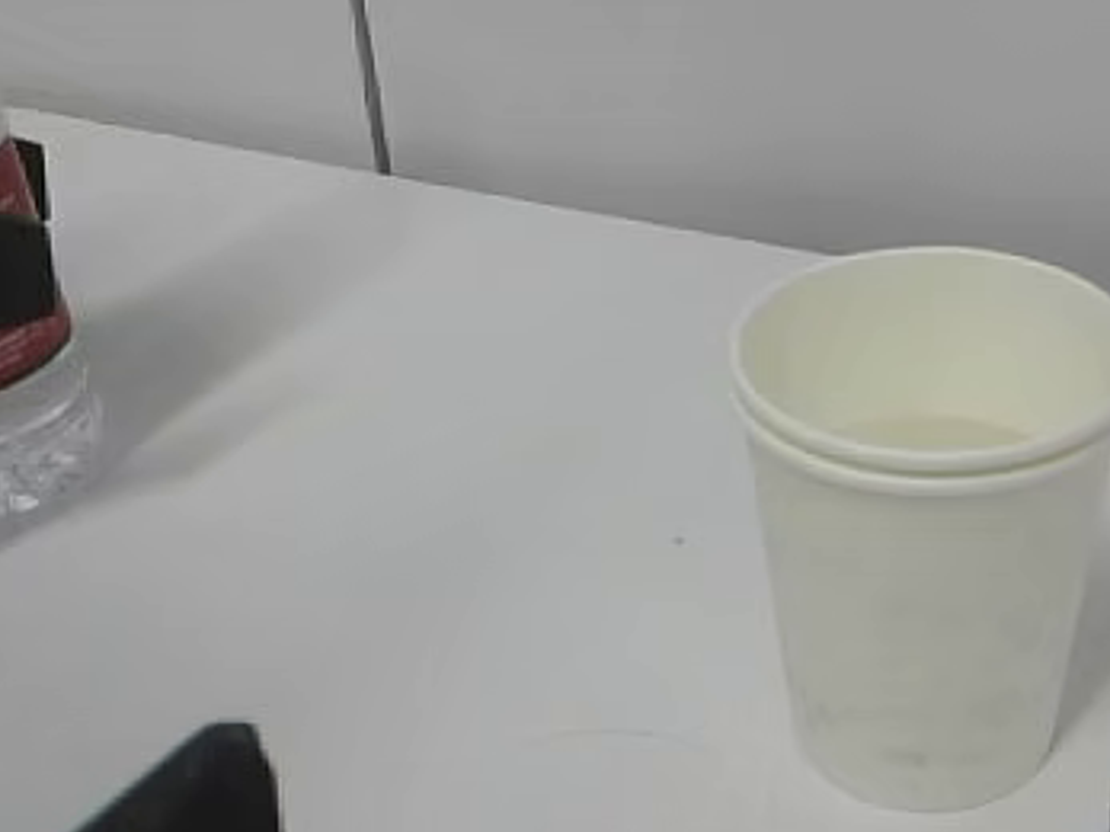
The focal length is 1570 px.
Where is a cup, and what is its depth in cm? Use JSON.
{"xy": [935, 532], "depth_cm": 25.5}
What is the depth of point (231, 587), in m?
0.369
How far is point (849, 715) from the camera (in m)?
0.281
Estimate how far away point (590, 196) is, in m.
0.547
